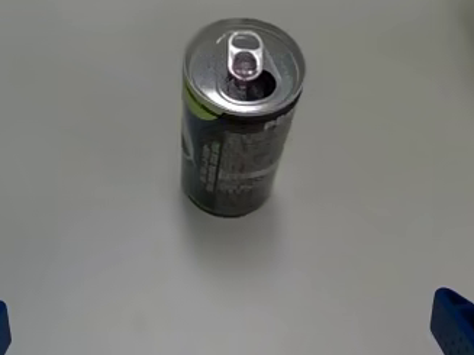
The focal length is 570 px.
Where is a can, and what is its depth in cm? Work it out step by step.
Location: (241, 96)
Endpoints: (183, 116), (292, 119)
Size in pixels = √((292 - 183)² + (119 - 116)²) = 109 px
True size ≈ 4.7 cm
Depth = focal length × true size / size in pixels = 570 × 4.7 / 109 = 24.6 cm
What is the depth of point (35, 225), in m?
0.29
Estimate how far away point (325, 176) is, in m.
0.33
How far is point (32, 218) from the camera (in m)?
0.29
